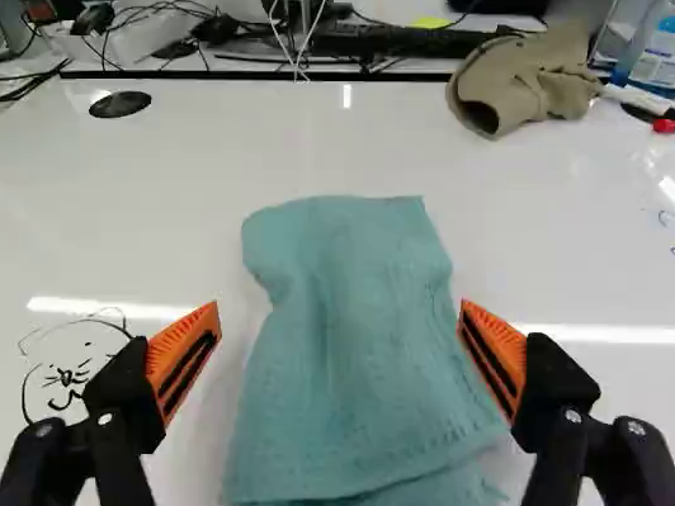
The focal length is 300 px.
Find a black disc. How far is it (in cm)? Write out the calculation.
Position in the image: (122, 103)
Endpoints: (93, 104), (149, 104)
Size in pixels = 149 - 93 = 56 px
Physical size ≈ 9.1 cm
Depth = focal length × physical size / size in pixels = 300 × 9.1 / 56 = 48.8 cm
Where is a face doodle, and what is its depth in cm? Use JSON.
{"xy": [67, 351], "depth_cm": 21.7}
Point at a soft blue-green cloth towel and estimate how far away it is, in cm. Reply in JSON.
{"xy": [367, 417], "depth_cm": 16.1}
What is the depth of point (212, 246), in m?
0.28
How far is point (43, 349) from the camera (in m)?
0.22
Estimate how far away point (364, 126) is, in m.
0.42
